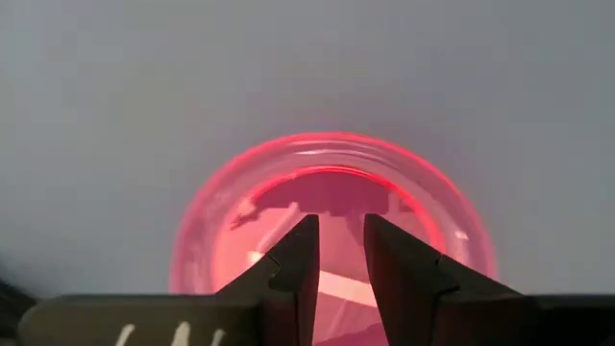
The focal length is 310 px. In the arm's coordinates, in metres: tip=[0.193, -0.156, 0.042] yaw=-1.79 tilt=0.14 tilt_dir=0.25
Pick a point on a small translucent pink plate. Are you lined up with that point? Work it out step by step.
Small translucent pink plate: pixel (332, 192)
Spot straight below the gripper: (336, 190)
Offset right in the image ≈ -0.003 m
Offset up in the image ≈ -0.001 m
Image right, in the arm's axes = (cos(yaw), sin(yaw)) = (cos(-1.79), sin(-1.79)) = (-0.217, -0.976)
Image up, in the arm's axes = (-sin(yaw), cos(yaw)) = (0.976, -0.217)
Move = offset right × image right + offset up × image up = -0.003 × (-0.217, -0.976) + (-0.001) × (0.976, -0.217) = (0.000, 0.003) m
Goal = tip + move = (0.193, -0.156) + (0.000, 0.003) = (0.193, -0.153) m
Distance to move = √(0.000² + 0.003²) = 0.003 m
Lined up (within 0.02 m)? 0.003 < 0.02, so yes
